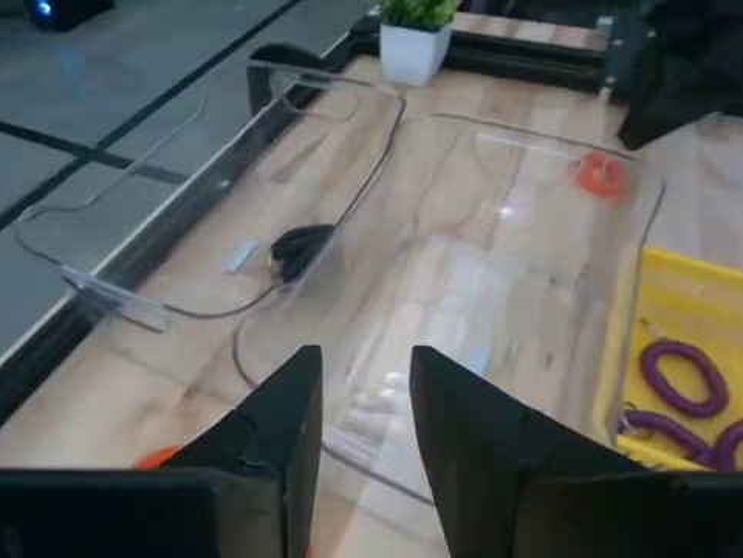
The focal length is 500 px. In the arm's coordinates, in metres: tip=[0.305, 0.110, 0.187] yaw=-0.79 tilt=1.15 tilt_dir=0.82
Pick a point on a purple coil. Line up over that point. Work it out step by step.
Purple coil: at (703, 409)
Spot straight below the gripper: below the image
Gap right in the image ≈ 0.204 m
Gap up in the image ≈ 0.099 m
Image right, in the arm's axes = (cos(yaw), sin(yaw)) = (cos(-0.79), sin(-0.79)) = (0.704, -0.710)
Image up, in the arm's axes = (-sin(yaw), cos(yaw)) = (0.710, 0.704)
Move = gap right × image right + gap up × image up = 0.204 × (0.704, -0.710) + 0.099 × (0.710, 0.704) = (0.214, -0.075) m
New position = tip + move = (0.305, 0.110) + (0.214, -0.075) = (0.519, 0.035) m
Distance to move = √(0.214² + (-0.075)²) = 0.227 m
Lined up to begin with (within 0.02 m)? 0.227 ≥ 0.02, so no
